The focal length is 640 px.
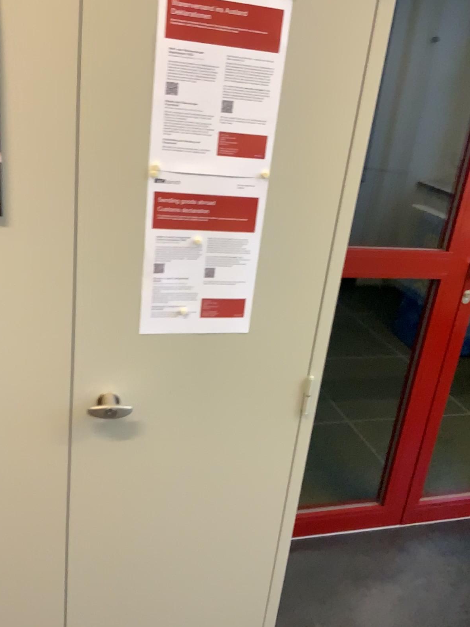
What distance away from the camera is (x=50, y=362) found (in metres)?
1.14

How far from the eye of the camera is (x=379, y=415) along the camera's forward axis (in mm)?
3190

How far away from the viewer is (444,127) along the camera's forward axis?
4613 mm

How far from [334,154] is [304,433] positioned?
0.58 m

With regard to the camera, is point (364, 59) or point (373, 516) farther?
point (373, 516)

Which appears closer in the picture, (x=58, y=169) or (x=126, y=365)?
(x=58, y=169)

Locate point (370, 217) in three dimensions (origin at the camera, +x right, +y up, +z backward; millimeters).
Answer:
(989, 705, -4628)

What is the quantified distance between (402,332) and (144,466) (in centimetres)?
330

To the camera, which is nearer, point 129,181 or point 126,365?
point 129,181

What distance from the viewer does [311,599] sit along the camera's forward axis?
6.71 feet

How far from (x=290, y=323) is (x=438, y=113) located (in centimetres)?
396

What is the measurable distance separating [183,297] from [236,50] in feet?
1.40

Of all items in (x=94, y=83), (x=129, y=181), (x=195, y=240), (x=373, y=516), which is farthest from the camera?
(x=373, y=516)

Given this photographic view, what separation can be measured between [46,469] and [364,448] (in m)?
1.97

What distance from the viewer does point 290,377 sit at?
1.29m

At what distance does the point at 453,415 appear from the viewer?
3.36 m

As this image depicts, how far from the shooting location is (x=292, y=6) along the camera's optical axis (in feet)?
3.30

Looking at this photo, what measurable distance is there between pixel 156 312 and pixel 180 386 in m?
0.17

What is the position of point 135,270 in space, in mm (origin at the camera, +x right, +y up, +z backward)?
(-172, 75, -1111)

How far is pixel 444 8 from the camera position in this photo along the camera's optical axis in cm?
450

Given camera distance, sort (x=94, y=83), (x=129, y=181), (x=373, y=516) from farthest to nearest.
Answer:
(x=373, y=516) → (x=129, y=181) → (x=94, y=83)

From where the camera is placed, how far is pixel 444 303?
2091mm

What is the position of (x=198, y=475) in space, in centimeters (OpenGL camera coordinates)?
(-8, -34, -133)
